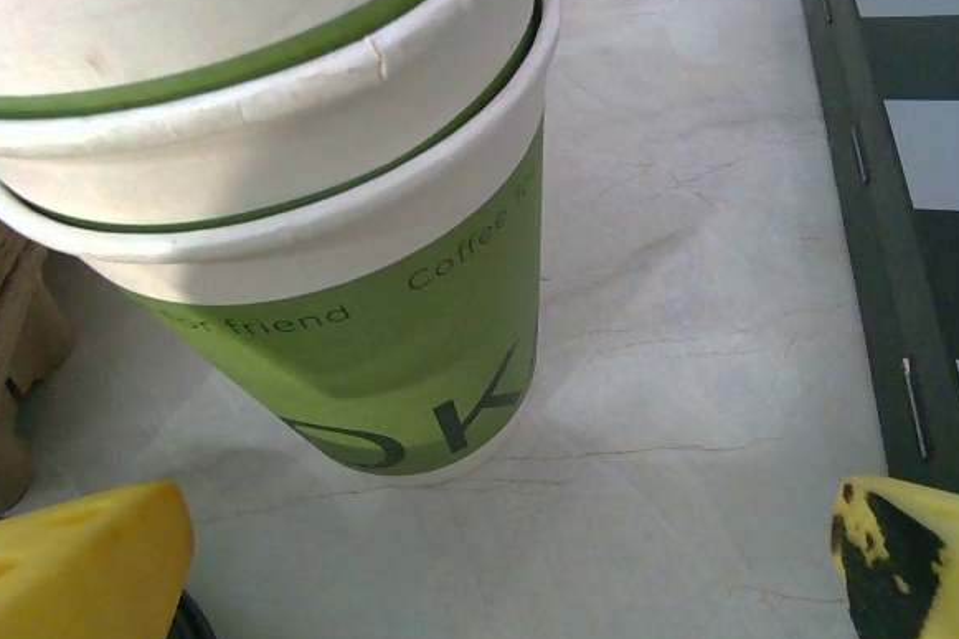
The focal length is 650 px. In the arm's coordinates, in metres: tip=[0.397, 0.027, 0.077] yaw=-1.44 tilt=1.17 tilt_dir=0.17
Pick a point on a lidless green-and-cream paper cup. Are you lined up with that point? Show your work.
Lidless green-and-cream paper cup: pixel (368, 311)
Spot straight below the gripper: (541, 620)
Error right in the image ~ -0.017 m
Error up in the image ~ 0.021 m
Image right, in the arm's axes = (cos(yaw), sin(yaw)) = (cos(-1.44), sin(-1.44)) = (0.130, -0.991)
Image up, in the arm's axes = (-sin(yaw), cos(yaw)) = (0.991, 0.130)
Move = error right * image right + error up * image up = -0.017 * (0.130, -0.991) + 0.021 * (0.991, 0.130) = (0.019, 0.020) m
Target = tip + move = (0.397, 0.027) + (0.019, 0.020) = (0.416, 0.047) m
Length of the move = sqrt(0.019**2 + 0.020**2) = 0.028 m
Lined up (within 0.02 m)? 0.028 >= 0.02, so no
